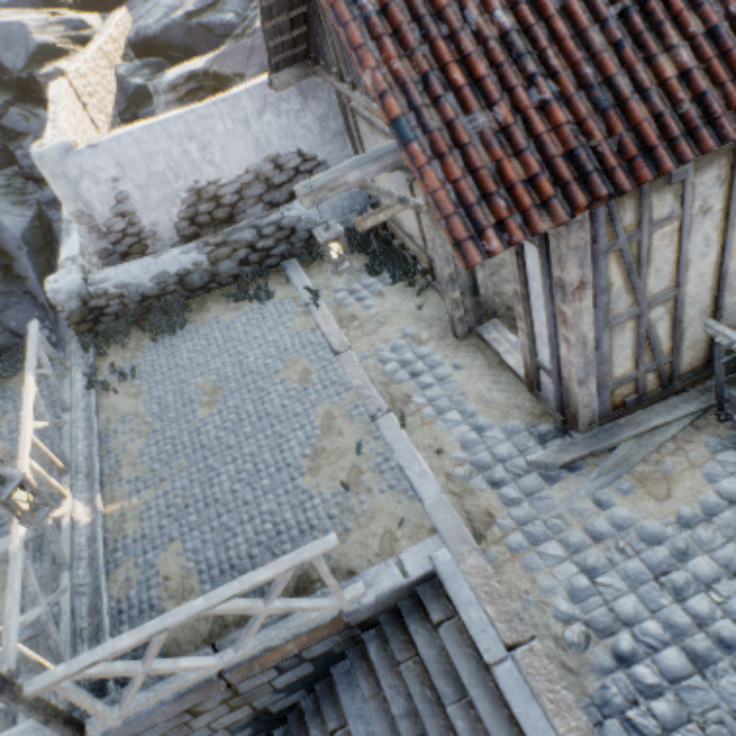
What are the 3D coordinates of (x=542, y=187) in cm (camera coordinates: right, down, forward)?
(133, -140, 488)

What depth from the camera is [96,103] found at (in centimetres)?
1521

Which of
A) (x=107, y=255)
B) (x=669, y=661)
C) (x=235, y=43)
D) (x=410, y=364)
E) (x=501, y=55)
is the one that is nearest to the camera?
(x=501, y=55)

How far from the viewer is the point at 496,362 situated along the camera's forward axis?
321 inches

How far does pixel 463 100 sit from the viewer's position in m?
4.91

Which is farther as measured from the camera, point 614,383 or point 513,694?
point 614,383

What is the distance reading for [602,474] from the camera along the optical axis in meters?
6.65

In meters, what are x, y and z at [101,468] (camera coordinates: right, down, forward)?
(-3.83, 1.44, 8.66)

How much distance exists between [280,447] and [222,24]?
507 inches

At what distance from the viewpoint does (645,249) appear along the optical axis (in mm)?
5641

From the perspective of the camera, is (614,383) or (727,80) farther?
(614,383)

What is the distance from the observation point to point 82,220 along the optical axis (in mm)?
10184

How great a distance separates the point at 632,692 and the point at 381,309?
19.0 feet

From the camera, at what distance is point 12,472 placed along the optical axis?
5.27m

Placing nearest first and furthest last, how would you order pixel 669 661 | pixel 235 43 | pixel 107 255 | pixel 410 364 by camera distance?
pixel 669 661 → pixel 410 364 → pixel 107 255 → pixel 235 43

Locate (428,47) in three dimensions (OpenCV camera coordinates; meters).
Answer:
(0.47, -2.59, 4.96)

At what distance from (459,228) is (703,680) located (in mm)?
4041

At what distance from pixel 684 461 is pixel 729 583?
4.16 feet

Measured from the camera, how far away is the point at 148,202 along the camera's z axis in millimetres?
10321

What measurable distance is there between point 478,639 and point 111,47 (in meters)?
18.1

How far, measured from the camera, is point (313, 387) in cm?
871

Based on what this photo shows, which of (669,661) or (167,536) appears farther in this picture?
(167,536)

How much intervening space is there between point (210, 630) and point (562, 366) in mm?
4579
